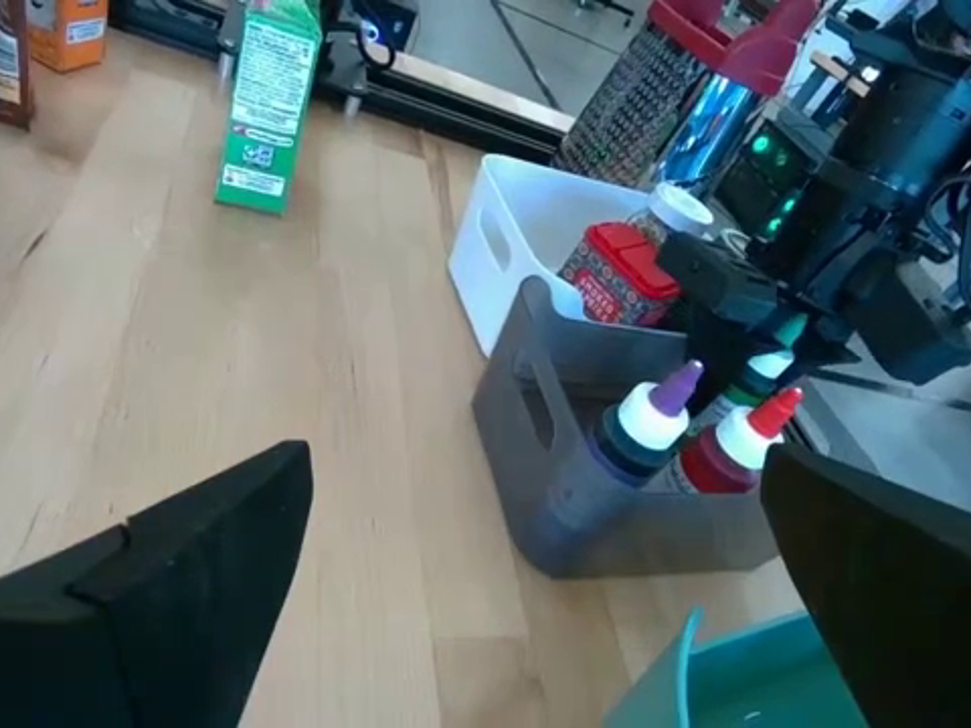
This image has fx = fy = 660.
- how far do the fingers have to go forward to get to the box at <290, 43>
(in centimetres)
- Approx. 29.7 cm.
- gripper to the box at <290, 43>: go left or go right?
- Left.
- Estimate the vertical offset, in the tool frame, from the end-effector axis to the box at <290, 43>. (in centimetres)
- 9.2 cm up.
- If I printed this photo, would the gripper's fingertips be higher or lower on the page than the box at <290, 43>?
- Lower.
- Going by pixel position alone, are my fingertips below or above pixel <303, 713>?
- Above.
